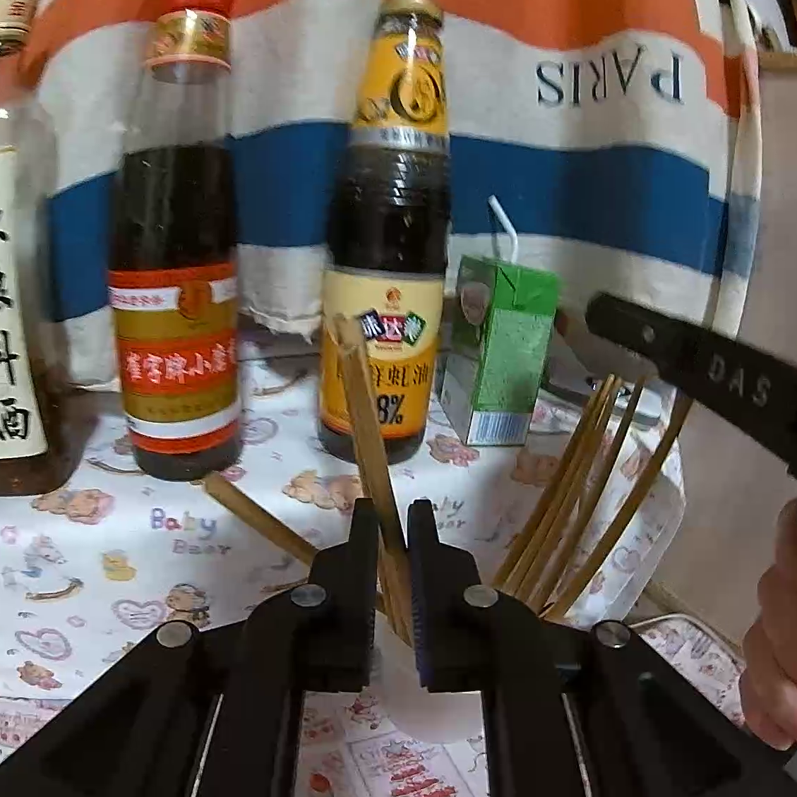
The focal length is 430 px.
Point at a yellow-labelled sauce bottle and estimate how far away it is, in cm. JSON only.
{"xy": [390, 224], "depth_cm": 18.0}
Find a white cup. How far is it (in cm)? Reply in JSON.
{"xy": [432, 712], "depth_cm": 18.1}
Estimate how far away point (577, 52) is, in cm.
19.9
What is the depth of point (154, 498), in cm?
17.6
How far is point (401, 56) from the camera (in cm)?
15.1
